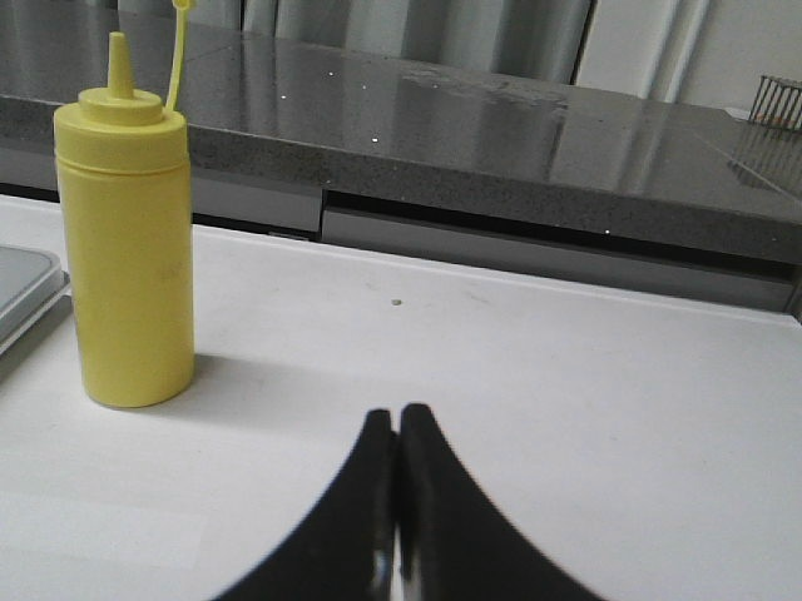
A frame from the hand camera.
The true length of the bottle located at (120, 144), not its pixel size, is 0.20m.
